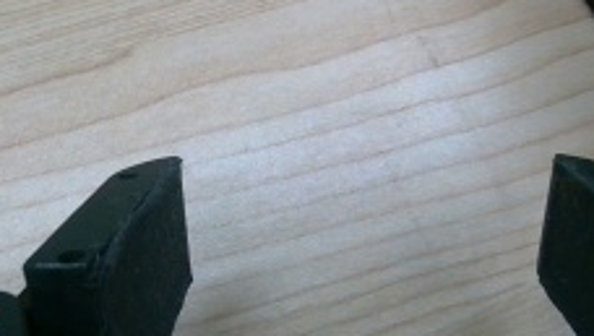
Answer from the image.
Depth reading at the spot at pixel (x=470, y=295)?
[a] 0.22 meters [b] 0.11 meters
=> [b]
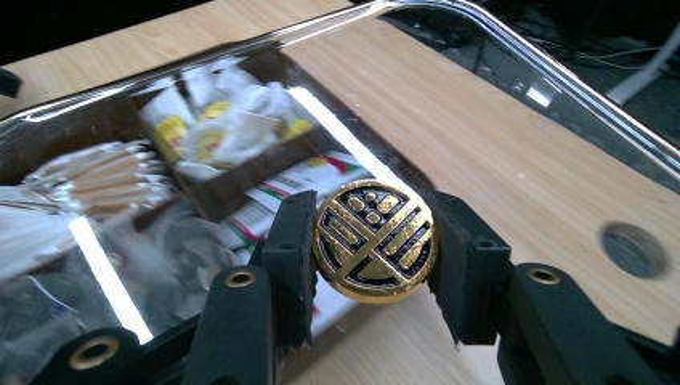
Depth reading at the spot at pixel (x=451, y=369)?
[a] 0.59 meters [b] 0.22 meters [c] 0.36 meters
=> [b]
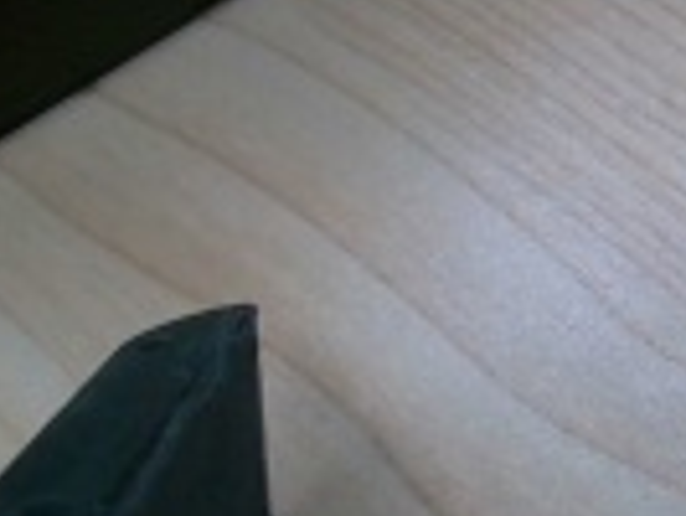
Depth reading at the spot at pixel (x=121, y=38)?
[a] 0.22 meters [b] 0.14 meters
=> [b]
